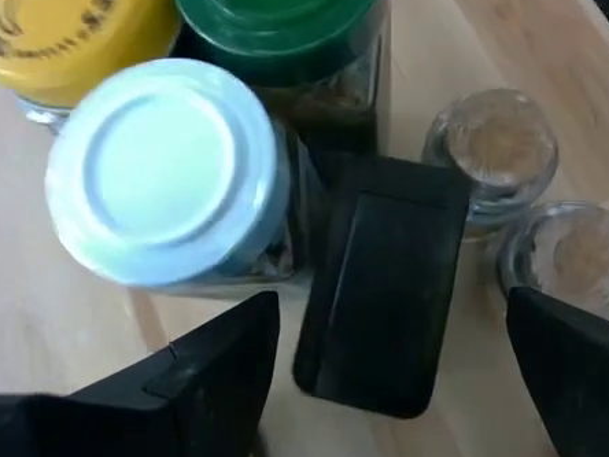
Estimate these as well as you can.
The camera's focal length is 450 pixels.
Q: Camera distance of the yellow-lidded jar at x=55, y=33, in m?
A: About 0.094m from the camera.
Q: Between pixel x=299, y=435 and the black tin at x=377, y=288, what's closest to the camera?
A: It looks like the black tin at x=377, y=288 is nearer.
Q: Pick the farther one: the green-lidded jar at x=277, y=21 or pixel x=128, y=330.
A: I think pixel x=128, y=330.
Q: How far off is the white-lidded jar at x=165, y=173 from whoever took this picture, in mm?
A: Close to 84mm.
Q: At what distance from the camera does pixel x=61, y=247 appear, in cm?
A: It's roughly 20.9cm from the lens.
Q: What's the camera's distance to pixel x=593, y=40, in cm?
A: 18.2cm, roughly.
